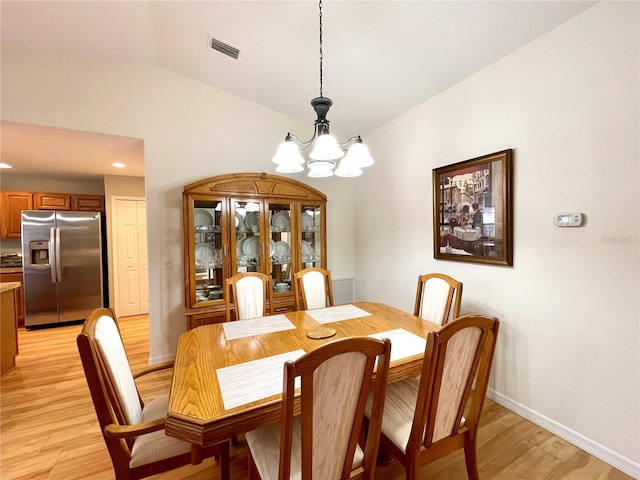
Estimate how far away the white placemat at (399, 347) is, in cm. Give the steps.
Edge pixels: (369, 336), (425, 346)
Real size: about 32.1 cm
Apparent size = sqrt((425 - 369)^2 + (346 - 336)^2) = 57 px
Focal length: about 280 px
Depth = focal length * real size / apparent size = 280 * 32.1 / 57 = 157.7 cm
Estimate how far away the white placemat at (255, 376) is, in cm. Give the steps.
Edge pixels: (215, 374), (305, 353)
Real size: about 39.8 cm
Apparent size = sqrt((305 - 215)^2 + (374 - 353)^2) = 92 px
Depth = focal length * real size / apparent size = 280 * 39.8 / 92 = 121.1 cm
